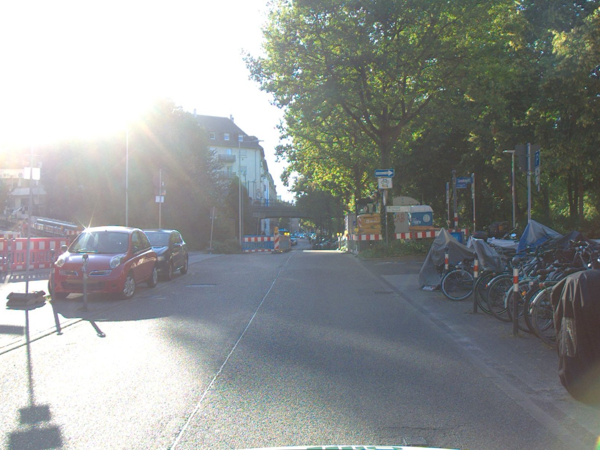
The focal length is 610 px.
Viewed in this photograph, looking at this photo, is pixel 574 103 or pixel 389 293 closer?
pixel 389 293

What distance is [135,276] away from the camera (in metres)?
14.0

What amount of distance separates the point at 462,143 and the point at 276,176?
1281 centimetres

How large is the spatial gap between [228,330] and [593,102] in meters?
24.9

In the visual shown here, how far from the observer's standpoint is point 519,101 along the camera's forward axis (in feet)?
108

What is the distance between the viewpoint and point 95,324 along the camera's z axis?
34.0 feet

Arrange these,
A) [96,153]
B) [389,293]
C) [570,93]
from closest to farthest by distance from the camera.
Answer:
1. [389,293]
2. [570,93]
3. [96,153]

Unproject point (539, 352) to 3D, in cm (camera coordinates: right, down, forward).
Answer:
(290, 147, 723)

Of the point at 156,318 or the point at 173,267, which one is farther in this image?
the point at 173,267

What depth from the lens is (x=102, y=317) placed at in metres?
11.2

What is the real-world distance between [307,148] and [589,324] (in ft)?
115

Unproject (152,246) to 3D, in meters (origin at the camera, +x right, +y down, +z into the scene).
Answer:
(-3.88, 0.54, 16.16)

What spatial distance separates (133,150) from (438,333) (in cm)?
3522

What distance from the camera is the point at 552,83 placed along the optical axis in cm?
2821

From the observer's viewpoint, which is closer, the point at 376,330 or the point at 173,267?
the point at 376,330

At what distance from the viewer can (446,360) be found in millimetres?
6902

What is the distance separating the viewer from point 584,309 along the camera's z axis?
5181 mm

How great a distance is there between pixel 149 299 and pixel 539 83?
22.0m

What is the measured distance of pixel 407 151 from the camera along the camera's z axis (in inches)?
1461

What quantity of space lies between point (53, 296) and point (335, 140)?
28939 millimetres

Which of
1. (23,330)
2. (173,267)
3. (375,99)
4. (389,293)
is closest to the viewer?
(23,330)

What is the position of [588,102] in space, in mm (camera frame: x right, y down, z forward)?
(13421, -5437, 27661)

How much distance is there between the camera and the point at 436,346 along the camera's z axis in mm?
7696
